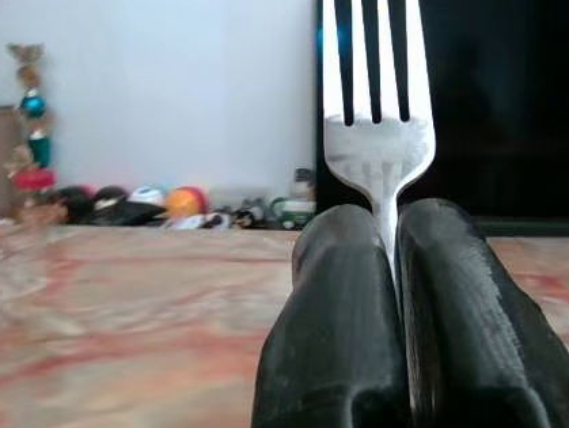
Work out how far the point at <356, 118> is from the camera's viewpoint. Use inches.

4.6 in

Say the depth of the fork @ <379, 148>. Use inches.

4.4 in

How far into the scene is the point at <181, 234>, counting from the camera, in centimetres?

91.0 cm

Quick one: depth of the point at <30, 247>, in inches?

33.3 in

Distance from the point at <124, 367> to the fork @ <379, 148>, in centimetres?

41.2 cm

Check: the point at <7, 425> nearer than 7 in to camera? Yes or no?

no

